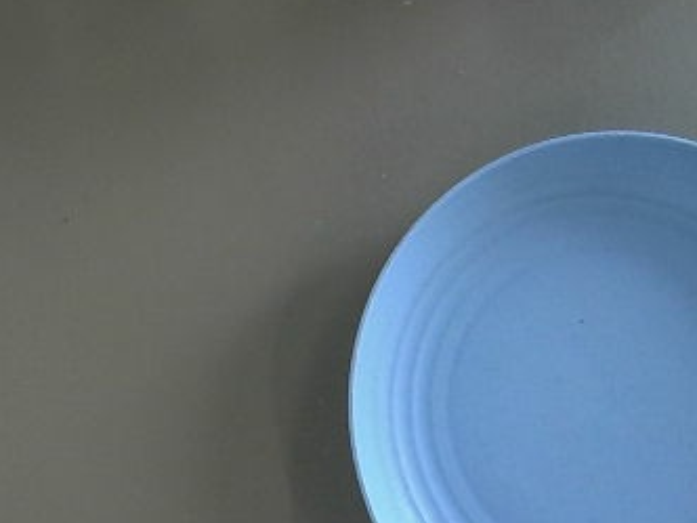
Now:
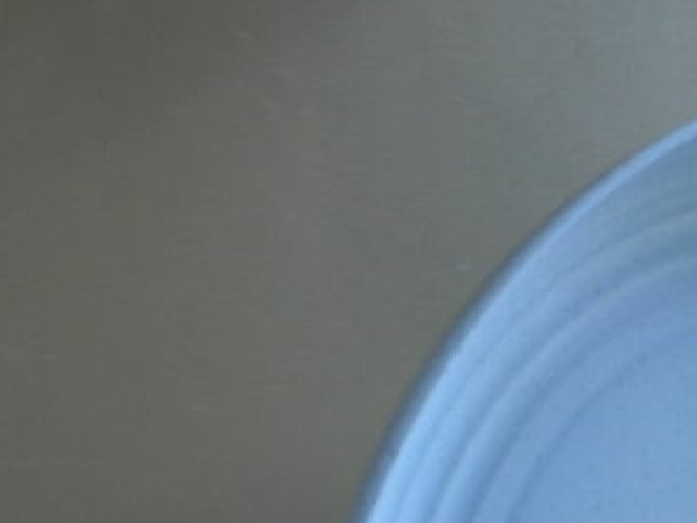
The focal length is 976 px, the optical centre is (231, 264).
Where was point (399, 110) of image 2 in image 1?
out of view
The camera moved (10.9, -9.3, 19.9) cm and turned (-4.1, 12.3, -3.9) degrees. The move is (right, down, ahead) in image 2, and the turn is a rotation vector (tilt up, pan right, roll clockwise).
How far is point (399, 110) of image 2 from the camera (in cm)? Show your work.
Match in image 1: out of view, so can't triangulate
Depth by eye ≈ 26.3 cm
